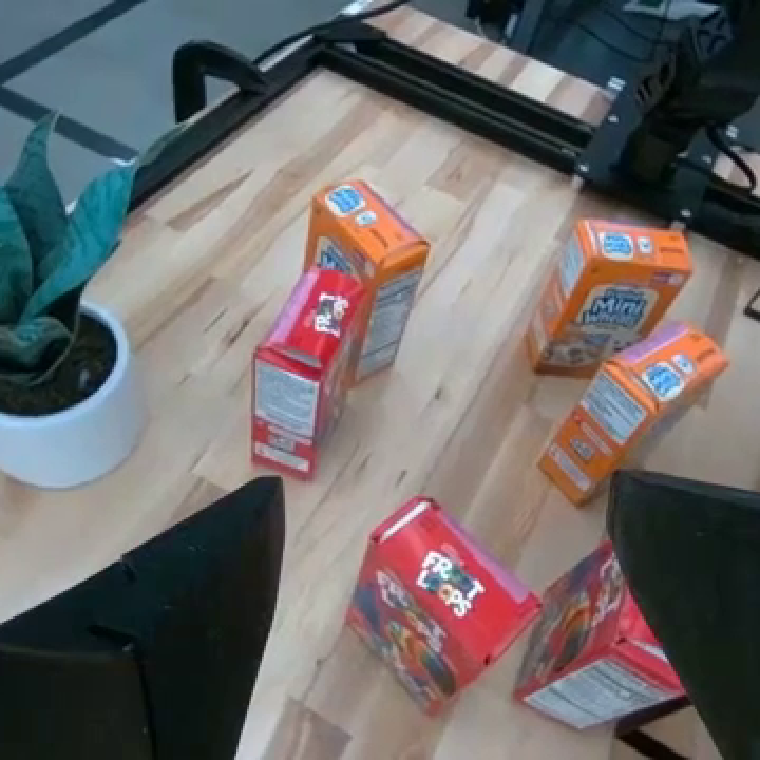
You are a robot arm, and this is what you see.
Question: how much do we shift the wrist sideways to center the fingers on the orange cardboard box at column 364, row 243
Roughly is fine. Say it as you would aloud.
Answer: twenty-two millimetres to the left

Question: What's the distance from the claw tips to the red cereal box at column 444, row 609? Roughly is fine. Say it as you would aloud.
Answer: two hundred five millimetres

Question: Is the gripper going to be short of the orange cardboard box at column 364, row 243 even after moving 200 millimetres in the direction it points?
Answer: yes

